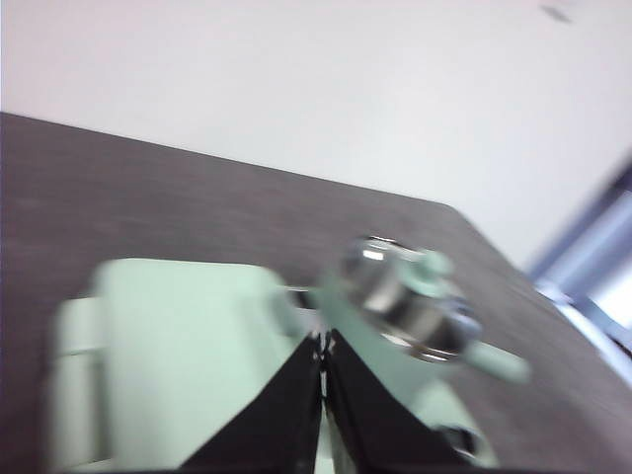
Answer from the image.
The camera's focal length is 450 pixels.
(1) What's the depth to the steamer at (415, 301)?
1. 84.6 centimeters
2. 19.2 centimeters
3. 40.3 centimeters
Solution: 3. 40.3 centimeters
(2) Is the steamer at (415, 301) left or right of the robot hand?
1. right
2. left
Solution: 1. right
